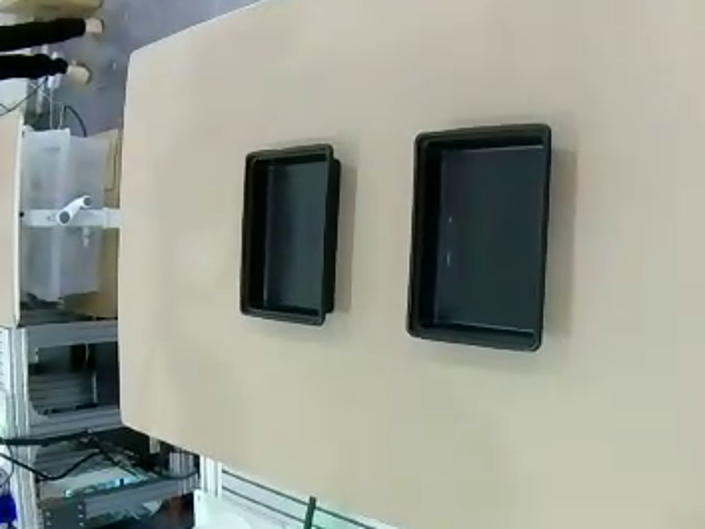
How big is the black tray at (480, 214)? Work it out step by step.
True size ≈ 19.0 cm
Opposite edges: (474, 344), (484, 128)
Size in pixels = √((484 - 474)² + (344 - 128)²) = 216 px
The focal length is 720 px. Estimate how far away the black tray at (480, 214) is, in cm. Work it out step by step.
Depth = focal length · true size / size in pixels = 720 · 19.0 / 216 = 63.3 cm
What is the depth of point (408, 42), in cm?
66.9
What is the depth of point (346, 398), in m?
0.77
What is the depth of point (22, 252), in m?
2.08
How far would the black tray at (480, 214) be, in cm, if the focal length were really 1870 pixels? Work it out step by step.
Depth = focal length · true size / size in pixels = 1870 · 19.0 / 216 = 164.5 cm
